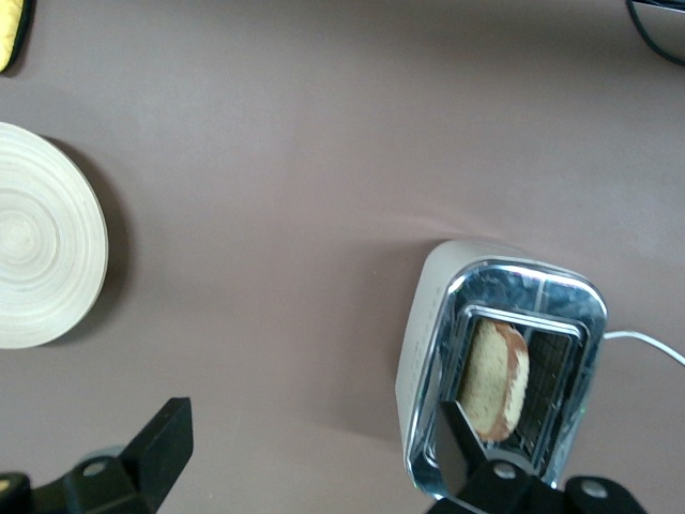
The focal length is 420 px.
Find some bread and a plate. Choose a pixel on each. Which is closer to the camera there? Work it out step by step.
Bread: at (490, 396), depth ≈ 35.7 cm
Plate: at (54, 229), depth ≈ 55.1 cm
Depths: 35.7 < 55.1
Closer to the camera: bread
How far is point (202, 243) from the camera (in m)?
0.560
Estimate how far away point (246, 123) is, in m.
0.532
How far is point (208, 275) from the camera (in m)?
0.566
